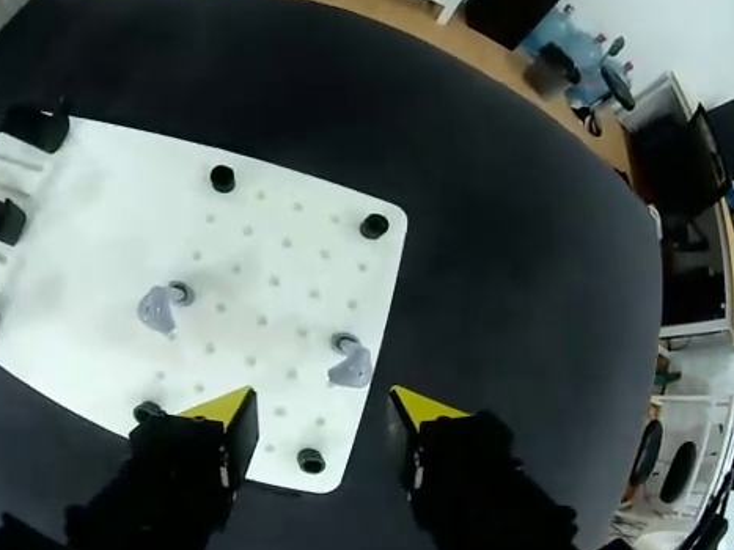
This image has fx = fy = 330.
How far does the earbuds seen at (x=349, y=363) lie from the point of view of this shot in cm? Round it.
13 cm
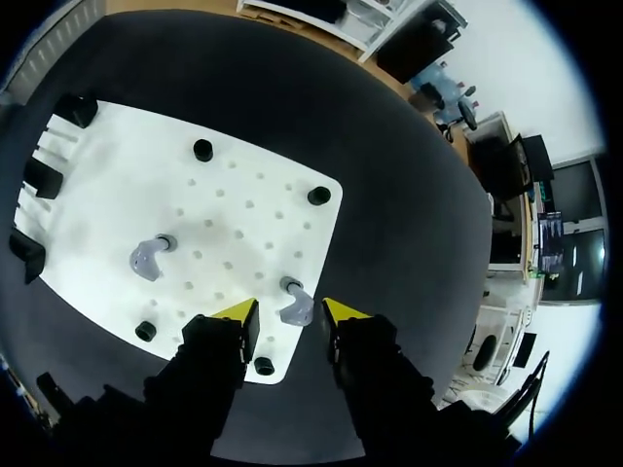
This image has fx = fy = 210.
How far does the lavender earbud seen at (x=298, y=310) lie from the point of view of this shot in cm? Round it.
10 cm
